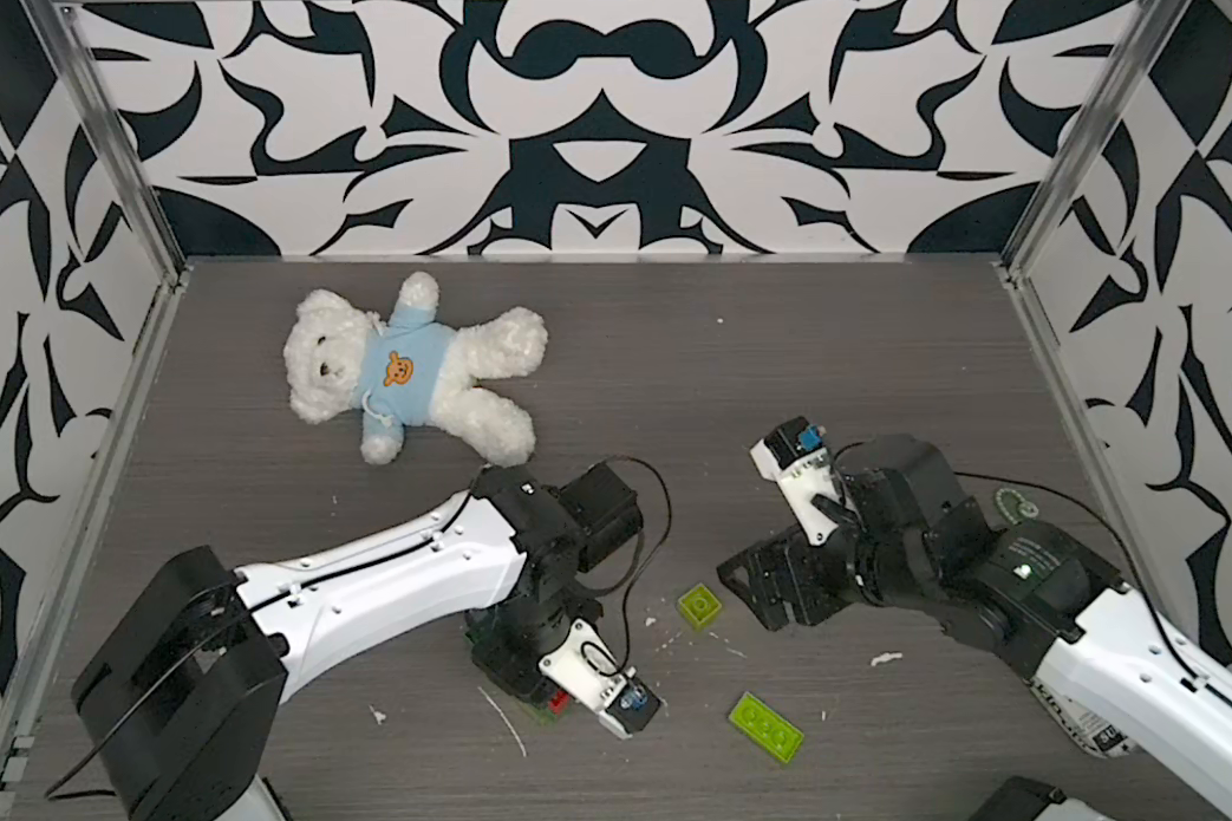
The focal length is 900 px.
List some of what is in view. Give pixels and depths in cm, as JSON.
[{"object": "lime square lego brick", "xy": [699, 605], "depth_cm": 90.2}, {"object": "green keychain with charm", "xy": [1012, 507], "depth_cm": 99.8}, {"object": "lime long lego brick", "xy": [761, 723], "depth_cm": 84.2}, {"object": "white teddy bear blue shirt", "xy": [395, 371], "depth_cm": 100.9}]
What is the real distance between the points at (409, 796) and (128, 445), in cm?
54.4
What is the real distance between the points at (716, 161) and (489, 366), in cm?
41.6
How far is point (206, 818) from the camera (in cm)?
48.0
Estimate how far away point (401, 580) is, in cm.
51.6
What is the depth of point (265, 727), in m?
0.44
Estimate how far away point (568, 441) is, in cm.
102.0
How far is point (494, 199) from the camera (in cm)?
119.6
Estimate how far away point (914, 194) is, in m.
1.20
